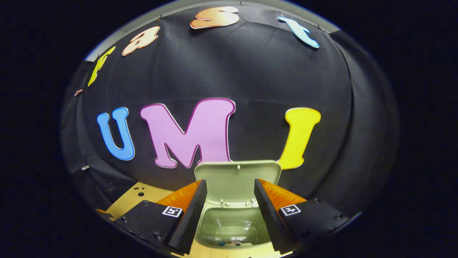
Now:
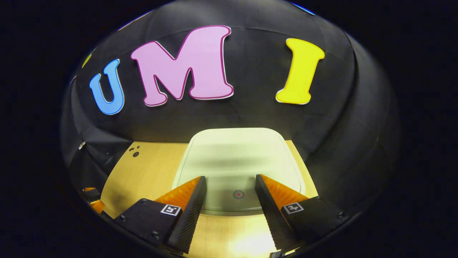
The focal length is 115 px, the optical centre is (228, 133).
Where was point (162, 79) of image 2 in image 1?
[172, 148]
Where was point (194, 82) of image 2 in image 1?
[202, 157]
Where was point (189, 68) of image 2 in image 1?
[197, 145]
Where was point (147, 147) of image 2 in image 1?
[152, 191]
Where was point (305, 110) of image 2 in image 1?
[298, 169]
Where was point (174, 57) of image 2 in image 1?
[184, 131]
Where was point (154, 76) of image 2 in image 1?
[165, 144]
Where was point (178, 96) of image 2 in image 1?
[187, 166]
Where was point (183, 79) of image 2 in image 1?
[192, 153]
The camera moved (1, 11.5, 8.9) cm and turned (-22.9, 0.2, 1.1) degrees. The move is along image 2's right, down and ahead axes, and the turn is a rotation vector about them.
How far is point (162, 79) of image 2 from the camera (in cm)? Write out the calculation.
Match in image 1: (172, 148)
Lens distortion: too large to triangulate
Depth ≈ 30.3 cm
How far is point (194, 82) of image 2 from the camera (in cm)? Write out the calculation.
Match in image 1: (202, 157)
Lens distortion: too large to triangulate
Depth ≈ 32.5 cm
